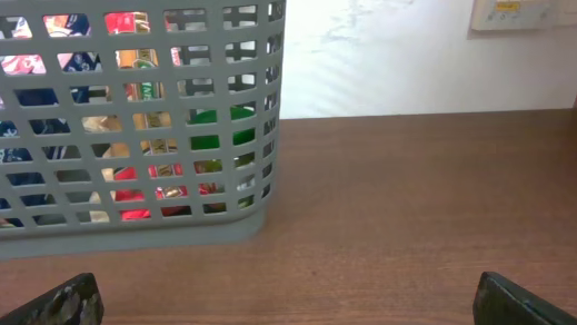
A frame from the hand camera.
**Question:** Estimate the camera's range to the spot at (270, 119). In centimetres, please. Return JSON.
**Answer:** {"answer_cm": 30.5}

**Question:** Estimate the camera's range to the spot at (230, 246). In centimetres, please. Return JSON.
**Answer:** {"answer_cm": 35.4}

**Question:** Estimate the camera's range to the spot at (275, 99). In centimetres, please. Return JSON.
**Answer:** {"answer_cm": 30.3}

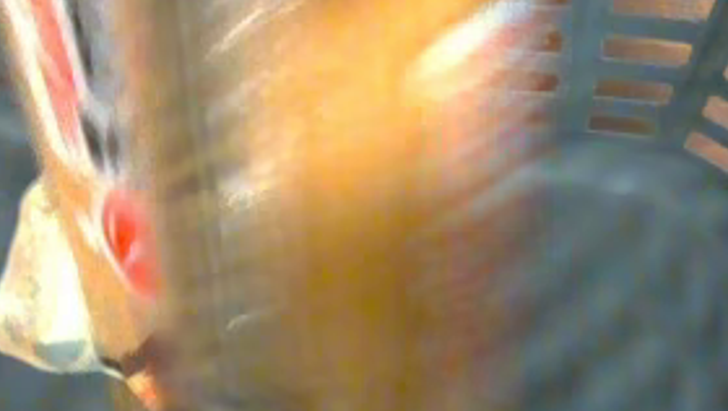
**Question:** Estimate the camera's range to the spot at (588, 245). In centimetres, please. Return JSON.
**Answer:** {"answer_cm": 27.9}

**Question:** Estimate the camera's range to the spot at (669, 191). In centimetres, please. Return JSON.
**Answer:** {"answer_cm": 27.6}

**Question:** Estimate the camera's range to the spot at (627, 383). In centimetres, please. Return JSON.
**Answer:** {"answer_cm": 26.7}

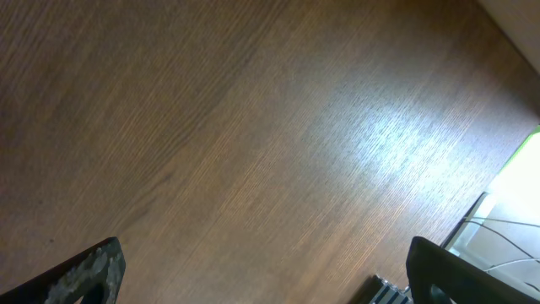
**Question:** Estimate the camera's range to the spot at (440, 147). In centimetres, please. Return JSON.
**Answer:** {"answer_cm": 36.7}

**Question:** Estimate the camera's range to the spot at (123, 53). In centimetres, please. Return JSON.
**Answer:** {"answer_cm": 27.7}

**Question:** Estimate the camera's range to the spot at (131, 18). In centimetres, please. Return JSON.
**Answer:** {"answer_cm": 27.2}

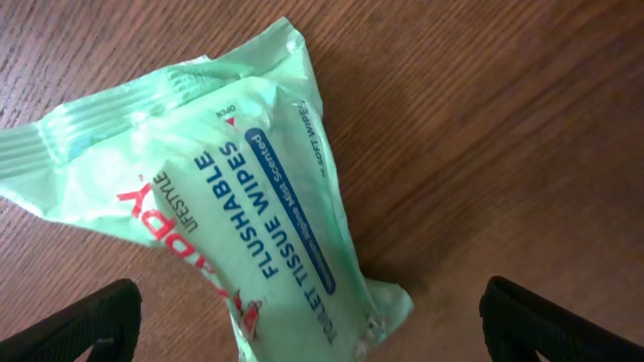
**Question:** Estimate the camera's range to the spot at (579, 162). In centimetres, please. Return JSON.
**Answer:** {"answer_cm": 12.5}

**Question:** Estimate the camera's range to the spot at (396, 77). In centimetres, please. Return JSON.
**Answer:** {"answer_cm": 11.0}

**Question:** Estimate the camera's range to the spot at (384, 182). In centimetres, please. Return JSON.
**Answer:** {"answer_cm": 12.4}

